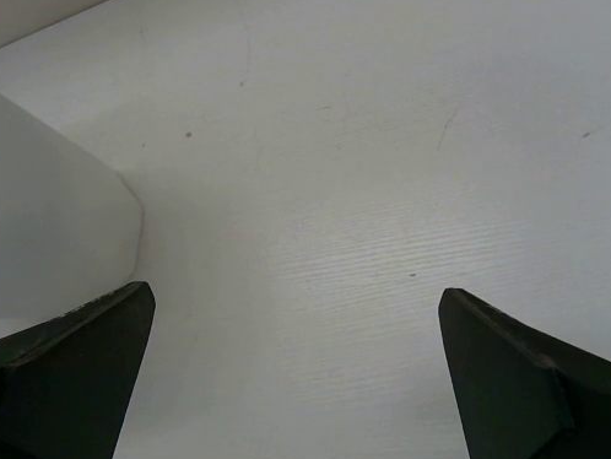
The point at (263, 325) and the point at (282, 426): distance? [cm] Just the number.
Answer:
8.1
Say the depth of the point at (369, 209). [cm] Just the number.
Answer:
39.5
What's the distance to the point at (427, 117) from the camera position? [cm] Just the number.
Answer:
40.0
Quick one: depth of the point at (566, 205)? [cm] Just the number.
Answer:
34.0
